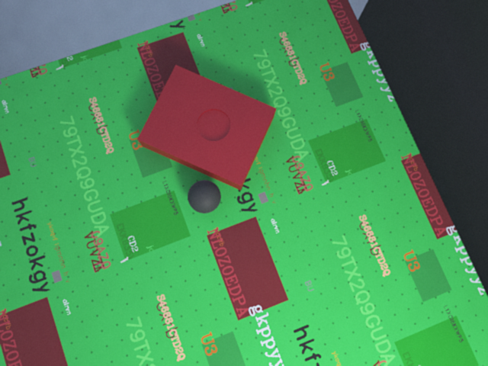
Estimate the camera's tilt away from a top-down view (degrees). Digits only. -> 11
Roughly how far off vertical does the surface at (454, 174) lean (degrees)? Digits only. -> 0
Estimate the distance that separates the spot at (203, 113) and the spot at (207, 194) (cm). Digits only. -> 13.4
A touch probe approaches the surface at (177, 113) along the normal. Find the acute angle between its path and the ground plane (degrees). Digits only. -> 90
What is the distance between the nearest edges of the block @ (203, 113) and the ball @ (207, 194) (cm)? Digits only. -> 1.1
